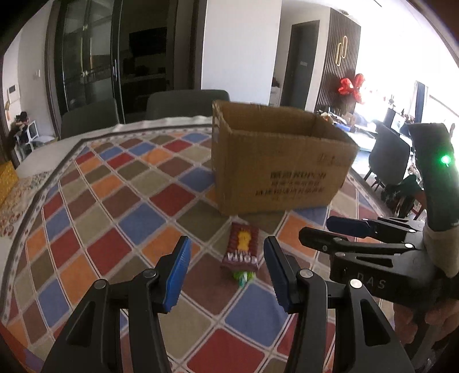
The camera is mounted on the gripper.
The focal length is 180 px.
> Width of the maroon Costa snack packet greater than 19 mm?
yep
> What depth does the camera see the brown cardboard box near (x=276, y=158) at in mm? A rough figure will do. Answer in a sentence.
Looking through the camera, the brown cardboard box near (x=276, y=158) is about 219 mm away.
